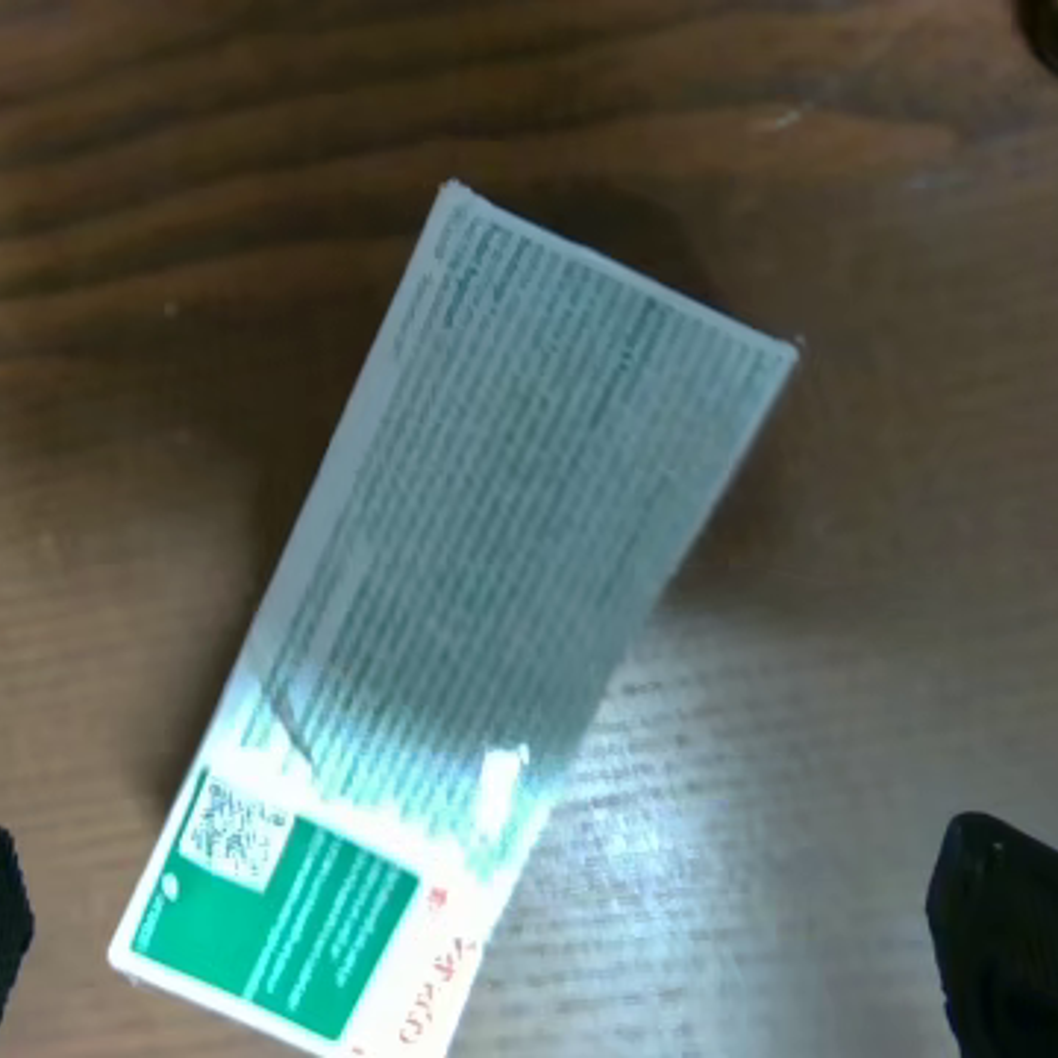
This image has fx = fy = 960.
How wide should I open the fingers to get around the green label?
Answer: Maybe 3.3 centimetres.
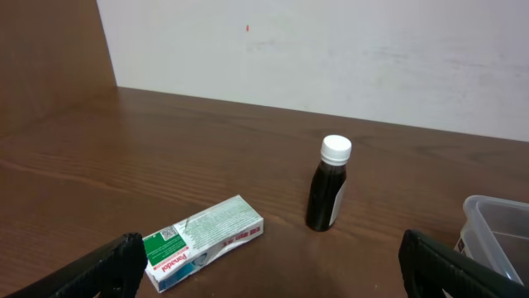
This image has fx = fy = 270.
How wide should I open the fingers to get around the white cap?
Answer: Maybe 2.9 centimetres.
